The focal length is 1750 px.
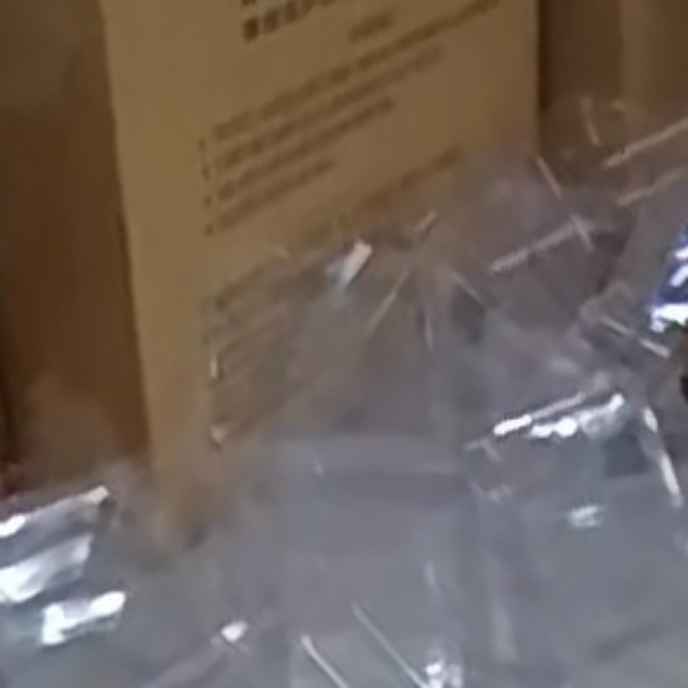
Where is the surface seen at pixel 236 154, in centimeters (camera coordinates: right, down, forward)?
(-3.8, -6.8, 62.6)

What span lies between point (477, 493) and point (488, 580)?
2.9 cm

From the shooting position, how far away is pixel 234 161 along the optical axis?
0.627 metres

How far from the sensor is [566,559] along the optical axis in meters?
0.596

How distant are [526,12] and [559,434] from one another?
24.9cm

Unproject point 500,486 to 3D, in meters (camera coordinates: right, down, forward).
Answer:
(0.053, 0.048, 0.595)

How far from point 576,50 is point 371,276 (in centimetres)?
17.4

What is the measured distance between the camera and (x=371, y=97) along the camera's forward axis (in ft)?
2.257

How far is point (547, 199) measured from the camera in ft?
2.405

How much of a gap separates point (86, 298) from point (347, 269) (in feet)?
0.331

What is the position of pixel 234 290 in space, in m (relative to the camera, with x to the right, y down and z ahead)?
(-0.040, -0.020, 0.644)

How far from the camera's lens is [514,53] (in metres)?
0.769

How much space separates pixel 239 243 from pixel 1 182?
0.282 feet

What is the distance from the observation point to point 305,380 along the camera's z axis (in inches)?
26.80

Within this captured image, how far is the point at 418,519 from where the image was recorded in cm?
60.5

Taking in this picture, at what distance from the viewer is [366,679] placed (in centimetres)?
55.1

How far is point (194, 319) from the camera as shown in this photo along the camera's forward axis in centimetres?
62.9

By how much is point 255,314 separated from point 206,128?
0.260 feet
